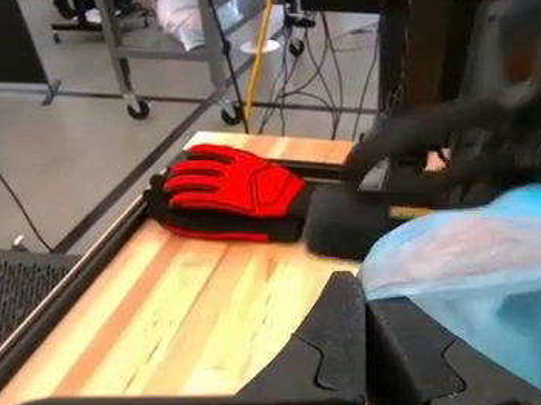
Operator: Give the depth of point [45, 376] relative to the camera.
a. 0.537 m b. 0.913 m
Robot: a
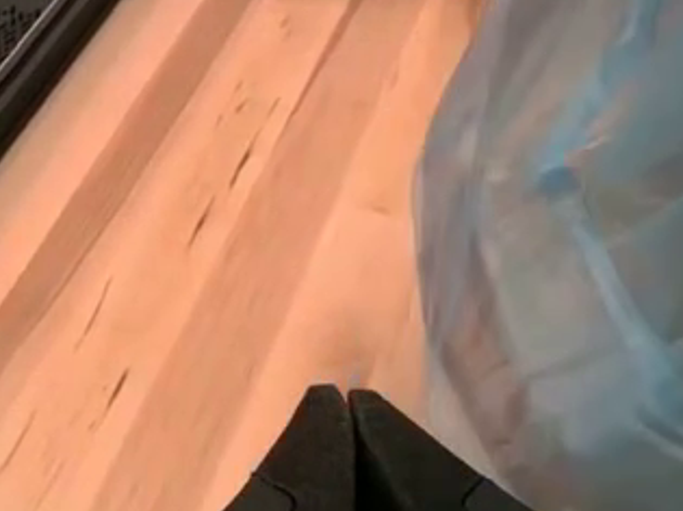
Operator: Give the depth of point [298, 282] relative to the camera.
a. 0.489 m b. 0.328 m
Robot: b
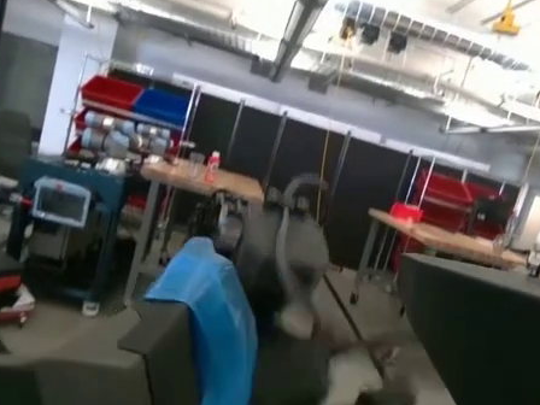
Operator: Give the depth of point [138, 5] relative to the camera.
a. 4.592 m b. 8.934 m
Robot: a
